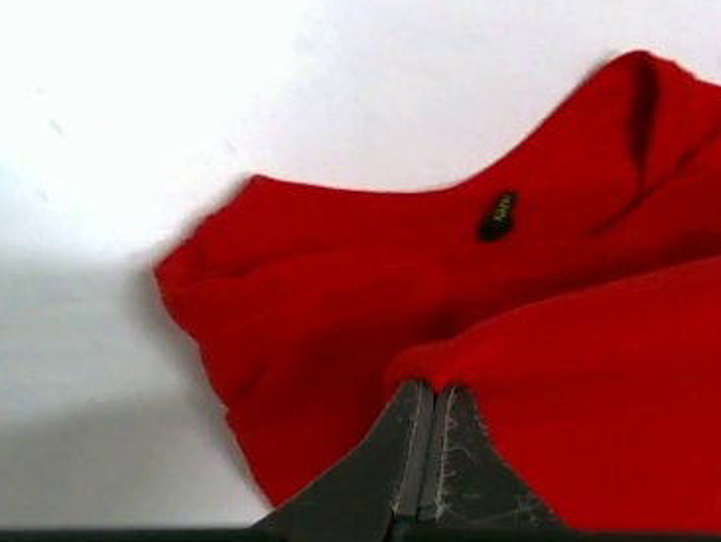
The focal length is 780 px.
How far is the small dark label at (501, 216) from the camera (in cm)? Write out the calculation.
Actual size ≈ 1.9 cm
Edges: (486, 241), (515, 194)
Apparent size = √((515 − 486)² + (241 − 194)²) = 55 px
Distance = focal length × actual size ÷ apparent size = 780 × 1.9 ÷ 55 = 26.9 cm
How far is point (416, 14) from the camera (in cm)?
23.4
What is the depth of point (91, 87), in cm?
18.6
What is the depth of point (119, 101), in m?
0.190
